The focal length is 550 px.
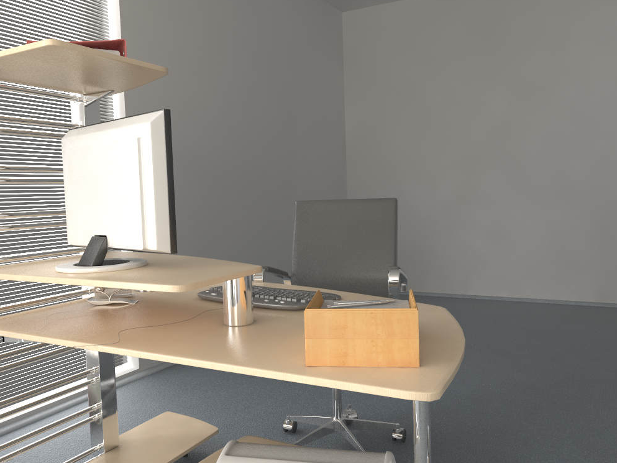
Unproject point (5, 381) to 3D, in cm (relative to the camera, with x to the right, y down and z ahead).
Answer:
(-148, 73, 268)

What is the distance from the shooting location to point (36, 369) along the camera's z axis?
2833 millimetres

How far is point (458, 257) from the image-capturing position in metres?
5.47

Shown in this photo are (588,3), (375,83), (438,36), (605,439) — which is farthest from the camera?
(375,83)

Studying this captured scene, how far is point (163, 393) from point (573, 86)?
4.24m

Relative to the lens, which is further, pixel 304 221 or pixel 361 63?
pixel 361 63

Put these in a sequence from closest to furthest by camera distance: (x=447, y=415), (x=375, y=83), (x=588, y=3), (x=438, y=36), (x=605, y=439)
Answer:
(x=605, y=439) < (x=447, y=415) < (x=588, y=3) < (x=438, y=36) < (x=375, y=83)

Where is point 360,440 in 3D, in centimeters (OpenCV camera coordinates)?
(23, 91, 240)

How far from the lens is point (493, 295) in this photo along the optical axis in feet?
17.5

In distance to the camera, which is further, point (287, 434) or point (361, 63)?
point (361, 63)

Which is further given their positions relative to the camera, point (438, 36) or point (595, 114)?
point (438, 36)

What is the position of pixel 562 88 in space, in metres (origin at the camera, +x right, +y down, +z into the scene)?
(2.26, -1.27, 4.91)

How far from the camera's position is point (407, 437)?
2.41 meters

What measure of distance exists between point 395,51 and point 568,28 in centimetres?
159

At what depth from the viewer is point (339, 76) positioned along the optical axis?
5.82 metres

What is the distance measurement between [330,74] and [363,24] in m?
0.67

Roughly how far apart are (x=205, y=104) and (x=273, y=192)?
1.06 meters

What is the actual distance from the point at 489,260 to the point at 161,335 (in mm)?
4462

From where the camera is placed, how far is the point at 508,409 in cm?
268

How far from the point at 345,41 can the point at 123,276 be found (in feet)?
16.6

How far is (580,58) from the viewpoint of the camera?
482 cm

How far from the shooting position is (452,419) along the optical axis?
2593 mm

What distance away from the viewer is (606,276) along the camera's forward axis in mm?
4857
